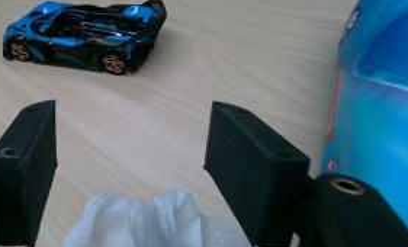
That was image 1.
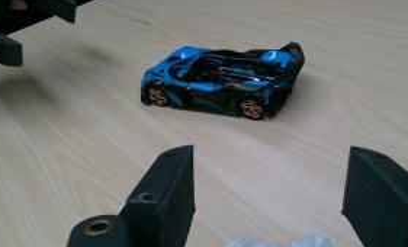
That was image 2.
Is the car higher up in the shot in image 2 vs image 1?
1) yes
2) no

2

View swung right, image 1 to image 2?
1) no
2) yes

1

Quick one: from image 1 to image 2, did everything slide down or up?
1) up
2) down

2

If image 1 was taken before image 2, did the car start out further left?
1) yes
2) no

1

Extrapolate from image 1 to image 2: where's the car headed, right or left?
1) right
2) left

1

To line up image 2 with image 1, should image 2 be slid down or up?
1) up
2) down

1

